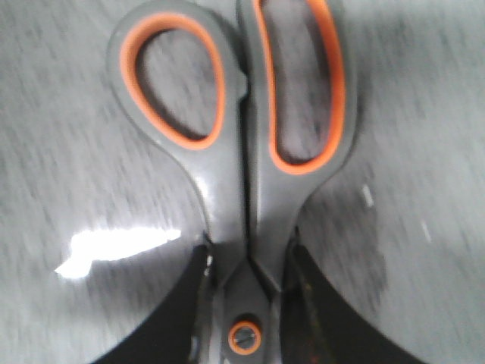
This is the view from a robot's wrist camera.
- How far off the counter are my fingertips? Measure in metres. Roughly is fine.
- 0.02m
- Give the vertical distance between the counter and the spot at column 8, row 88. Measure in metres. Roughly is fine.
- 0.00m
